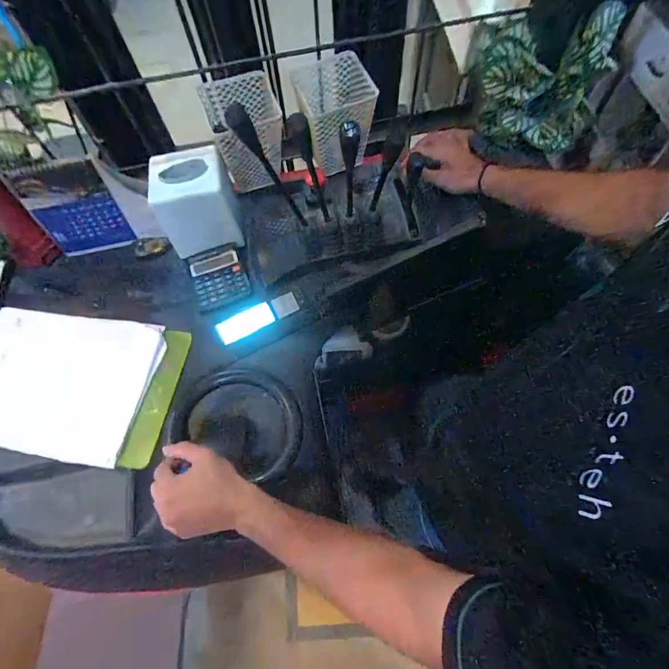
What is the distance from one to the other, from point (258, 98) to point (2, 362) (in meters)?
0.636

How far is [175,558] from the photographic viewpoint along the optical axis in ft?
1.740

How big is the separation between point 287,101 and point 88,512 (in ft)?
2.494

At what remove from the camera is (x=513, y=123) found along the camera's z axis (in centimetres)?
64.5

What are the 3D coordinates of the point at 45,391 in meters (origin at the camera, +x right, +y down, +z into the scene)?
(-0.479, 0.094, 0.608)

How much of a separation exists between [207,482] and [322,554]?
164mm

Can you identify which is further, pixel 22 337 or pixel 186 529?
pixel 22 337

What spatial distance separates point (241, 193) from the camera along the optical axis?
729mm

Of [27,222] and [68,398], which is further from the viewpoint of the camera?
[27,222]

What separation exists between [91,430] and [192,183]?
16.69 inches

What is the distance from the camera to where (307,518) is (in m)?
0.435

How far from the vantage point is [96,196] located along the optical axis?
2.111 feet

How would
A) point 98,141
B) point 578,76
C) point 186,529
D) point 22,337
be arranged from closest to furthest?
1. point 186,529
2. point 578,76
3. point 22,337
4. point 98,141

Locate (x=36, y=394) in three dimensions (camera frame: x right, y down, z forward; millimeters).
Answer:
(-494, 99, 608)

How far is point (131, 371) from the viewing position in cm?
61.0

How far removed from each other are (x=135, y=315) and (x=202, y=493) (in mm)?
368

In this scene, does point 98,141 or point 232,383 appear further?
point 98,141

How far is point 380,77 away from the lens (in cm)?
89.2

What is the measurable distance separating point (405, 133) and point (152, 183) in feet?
1.622

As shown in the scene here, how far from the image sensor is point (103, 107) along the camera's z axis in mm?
765

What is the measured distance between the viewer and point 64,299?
26.53 inches

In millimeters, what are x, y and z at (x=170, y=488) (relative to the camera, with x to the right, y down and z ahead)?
(-200, 187, 445)

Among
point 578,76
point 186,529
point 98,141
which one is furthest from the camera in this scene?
point 98,141
